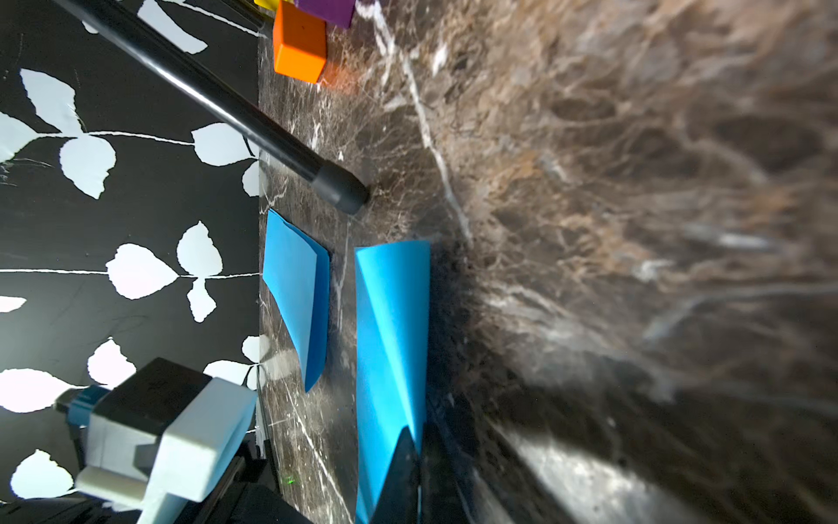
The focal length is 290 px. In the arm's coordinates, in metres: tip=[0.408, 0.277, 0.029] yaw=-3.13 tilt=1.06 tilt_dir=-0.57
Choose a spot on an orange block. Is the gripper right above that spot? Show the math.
Orange block: at (298, 28)
Where the gripper would land: (449, 424)
Offset right in the image ≈ -0.116 m
Offset up in the image ≈ 0.197 m
Image right, in the arm's axes = (cos(yaw), sin(yaw)) = (cos(-3.13), sin(-3.13)) = (-1.000, -0.012)
Image up, in the arm's axes = (-sin(yaw), cos(yaw)) = (0.012, -1.000)
Move = offset right × image right + offset up × image up = -0.116 × (-1.000, -0.012) + 0.197 × (0.012, -1.000) = (0.118, -0.196) m
Goal = tip + move = (0.408, 0.277) + (0.118, -0.196) = (0.526, 0.081) m
Distance to move = √(0.118² + (-0.196)²) = 0.229 m
Lined up (within 0.02 m)? 0.229 ≥ 0.02, so no
